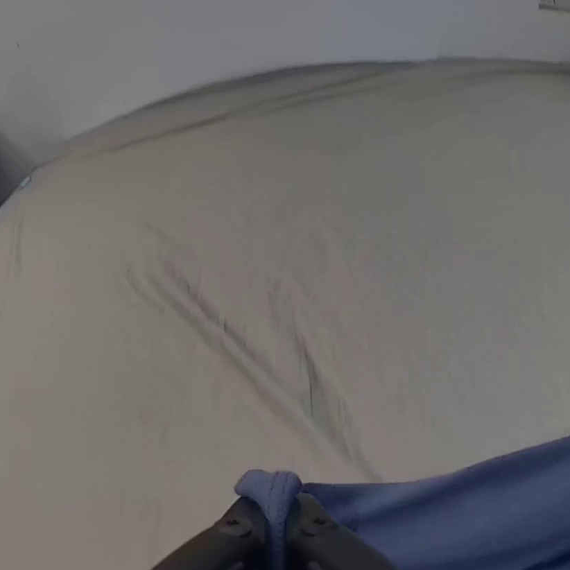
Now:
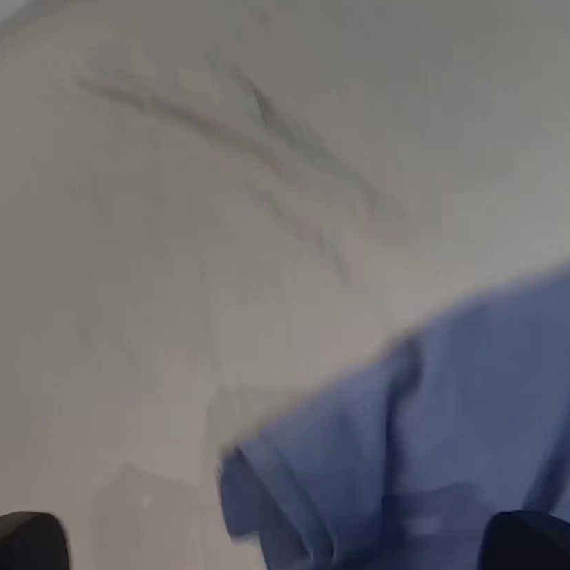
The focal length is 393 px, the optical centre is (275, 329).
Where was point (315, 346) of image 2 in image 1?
out of view
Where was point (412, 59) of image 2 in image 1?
[438, 334]
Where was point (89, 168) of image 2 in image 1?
[152, 393]
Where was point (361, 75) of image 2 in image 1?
[390, 353]
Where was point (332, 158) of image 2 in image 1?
[352, 449]
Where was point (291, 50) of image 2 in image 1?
[335, 306]
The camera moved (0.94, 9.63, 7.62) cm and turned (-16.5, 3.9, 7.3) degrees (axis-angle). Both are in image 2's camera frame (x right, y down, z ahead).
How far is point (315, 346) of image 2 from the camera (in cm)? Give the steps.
Same point in image 1: out of view, so can't triangulate
Depth by eye ≈ 17.1 cm
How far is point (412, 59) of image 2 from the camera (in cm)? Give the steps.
Same point in image 1: (438, 334)
Lens distortion: too large to triangulate
Depth by eye ≈ 23.3 cm
